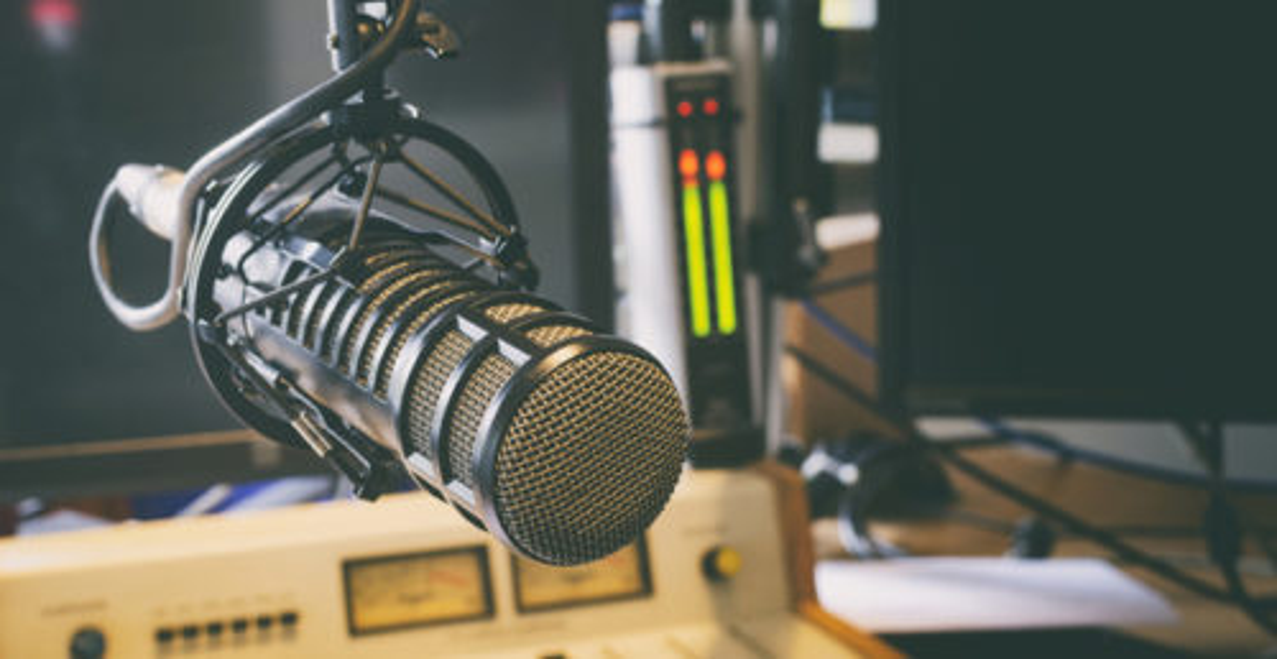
Question: How long is it, the yellow led light near x=724, y=256? A rough figure will do. Don't use digits.
Answer: eight centimetres

Question: What's the microphone near x=440, y=376's width? A rough figure will do. Don't use digits.
Answer: six centimetres

Question: teleop here, will the microphone grille fit between the pads at 2.8 centimetres open? (yes/no)
Answer: no

Question: Can you estimate how long the vu meter near x=685, y=246 is? A rough figure will do. Don't use digits.
Answer: twenty-two centimetres

Question: Which has the larger distance to the camera, the microphone grille or the yellow led light near x=724, y=256?
Answer: the yellow led light

Question: Is the yellow led light near x=724, y=256's width under 2 centimetres? (yes/no)
Answer: yes

